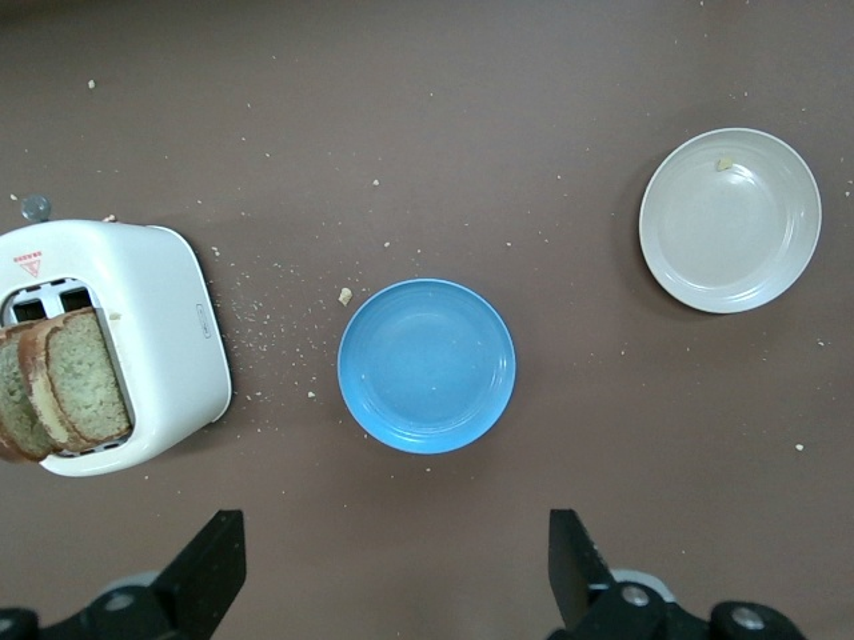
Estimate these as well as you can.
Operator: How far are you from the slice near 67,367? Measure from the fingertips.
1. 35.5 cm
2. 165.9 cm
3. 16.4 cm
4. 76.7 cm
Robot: 1
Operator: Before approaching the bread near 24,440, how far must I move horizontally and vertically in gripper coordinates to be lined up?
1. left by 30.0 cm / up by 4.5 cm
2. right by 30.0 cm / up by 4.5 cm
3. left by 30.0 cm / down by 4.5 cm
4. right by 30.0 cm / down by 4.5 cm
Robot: 3
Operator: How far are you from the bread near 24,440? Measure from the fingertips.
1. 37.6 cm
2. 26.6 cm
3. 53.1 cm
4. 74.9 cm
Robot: 1
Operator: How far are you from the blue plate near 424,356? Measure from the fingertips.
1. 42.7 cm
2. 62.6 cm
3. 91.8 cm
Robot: 1
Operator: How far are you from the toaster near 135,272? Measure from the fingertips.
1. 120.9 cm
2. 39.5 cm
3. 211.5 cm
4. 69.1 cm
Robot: 2
